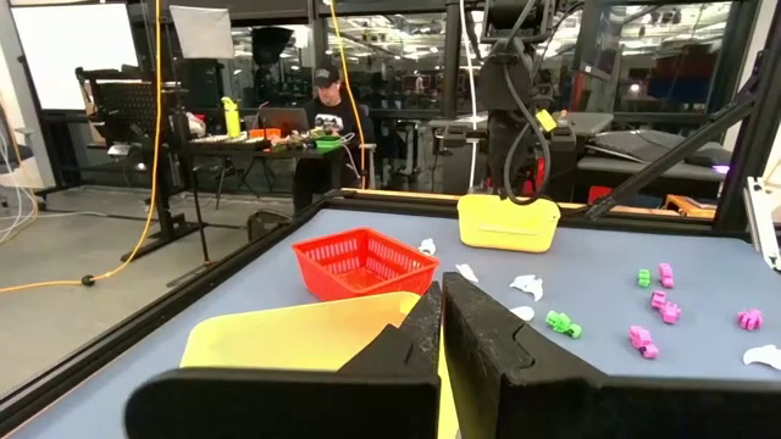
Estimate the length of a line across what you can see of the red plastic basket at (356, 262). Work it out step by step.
True span ≈ 15.7 cm
Edges: (300, 267), (434, 258)
Span in pixels = sqrt((434 - 300)^2 + (267 - 258)^2) = 134 px
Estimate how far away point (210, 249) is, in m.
2.726
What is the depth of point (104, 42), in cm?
331.0
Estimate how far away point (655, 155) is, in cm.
95.6
